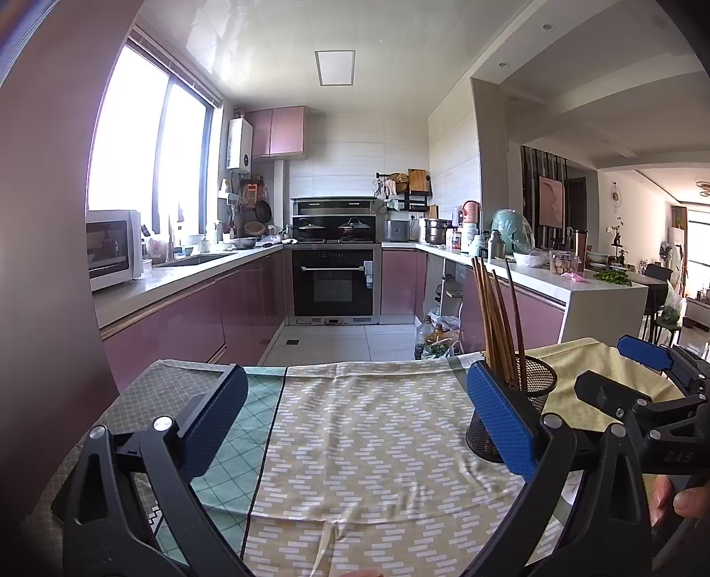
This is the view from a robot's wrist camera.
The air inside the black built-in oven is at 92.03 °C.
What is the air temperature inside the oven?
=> The air inside the oven is at 92.03 °C.
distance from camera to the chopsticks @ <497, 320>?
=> 0.28 meters
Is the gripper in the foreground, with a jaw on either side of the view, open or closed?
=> It is open.
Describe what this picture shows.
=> A gripper with blue pads reaches over a cloth-covered table holding a black mesh cup of thin sticks, with a second gripper at the right and a kitchen with purple cabinets behind.
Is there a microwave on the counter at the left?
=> Yes, there is.
